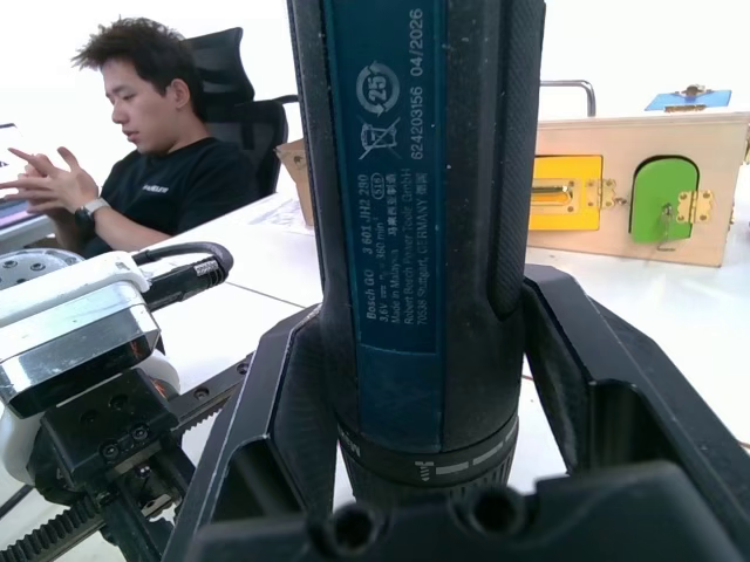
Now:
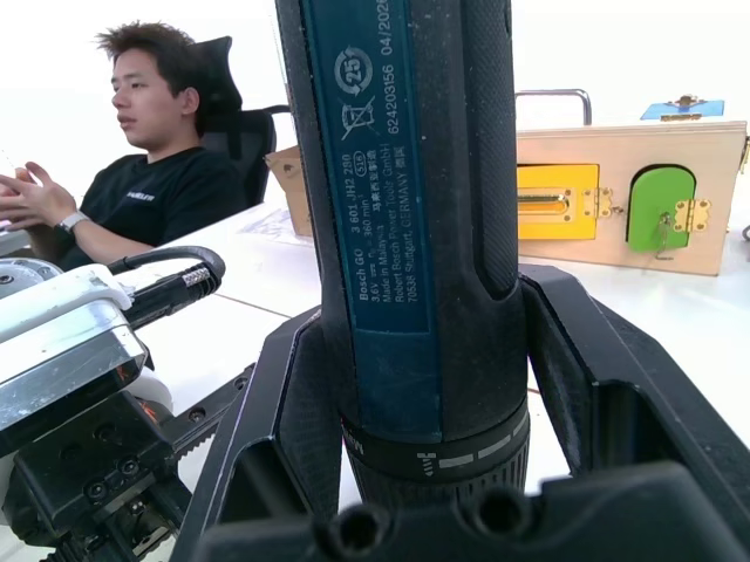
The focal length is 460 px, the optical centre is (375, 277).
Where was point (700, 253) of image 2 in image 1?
[702, 244]
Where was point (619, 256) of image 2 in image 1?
[621, 247]
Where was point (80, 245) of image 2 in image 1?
[100, 232]
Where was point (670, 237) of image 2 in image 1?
[673, 228]
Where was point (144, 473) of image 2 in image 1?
[152, 440]
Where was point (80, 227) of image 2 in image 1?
[101, 213]
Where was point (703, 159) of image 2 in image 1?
[707, 151]
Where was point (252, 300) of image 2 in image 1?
[260, 287]
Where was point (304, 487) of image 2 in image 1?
on the gripper
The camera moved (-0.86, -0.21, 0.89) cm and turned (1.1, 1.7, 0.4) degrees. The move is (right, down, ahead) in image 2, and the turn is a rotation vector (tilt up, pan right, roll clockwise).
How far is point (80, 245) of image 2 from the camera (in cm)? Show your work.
In image 1: (100, 232)
Lens distortion: small
Without the rotation = (100, 232) rotated by (-1.1, -1.7, -0.4) degrees = (81, 242)
Parallax in y = 242 - 245 = -3 px, too small to triangulate
Depth ≈ 88.7 cm
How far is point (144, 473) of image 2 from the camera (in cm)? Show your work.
In image 1: (152, 440)
Lens distortion: small
Without the rotation = (152, 440) rotated by (-1.1, -1.7, -0.4) degrees = (134, 454)
Parallax in y = 454 - 473 = -19 px
Pixels from centre = 454 - 277 = 177 px
Depth = (focal length * move down - pixels from centre * move ahead) / parallax = (460 * (-0.21) - 177 * 0.89) / (-19) = (-96.6 - 157.53) / (-19) = -254.13 / (-19) = 13.4 cm
